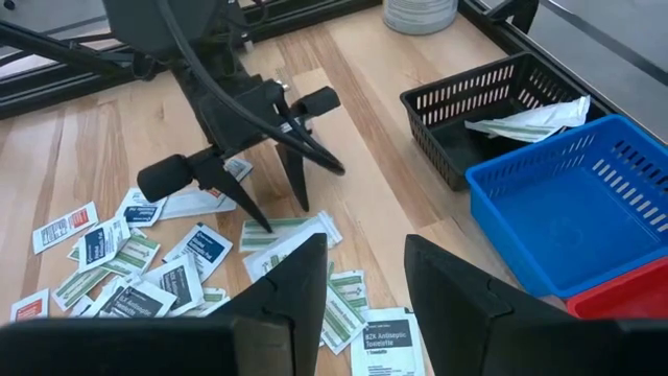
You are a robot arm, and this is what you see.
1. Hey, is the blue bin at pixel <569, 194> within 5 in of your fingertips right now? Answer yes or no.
No
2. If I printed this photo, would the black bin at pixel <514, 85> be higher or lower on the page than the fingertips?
Higher
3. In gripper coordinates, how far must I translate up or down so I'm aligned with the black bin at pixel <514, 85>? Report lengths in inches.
Up 1.3 in
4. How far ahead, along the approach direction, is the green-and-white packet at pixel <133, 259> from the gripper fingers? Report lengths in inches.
7.1 in
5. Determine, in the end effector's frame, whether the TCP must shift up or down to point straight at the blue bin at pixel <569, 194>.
Down
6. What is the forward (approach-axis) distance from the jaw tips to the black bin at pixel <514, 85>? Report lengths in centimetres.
29.3 cm
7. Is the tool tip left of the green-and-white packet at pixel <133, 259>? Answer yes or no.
No
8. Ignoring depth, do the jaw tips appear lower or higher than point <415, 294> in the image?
Higher
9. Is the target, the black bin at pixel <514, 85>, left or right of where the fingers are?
Right
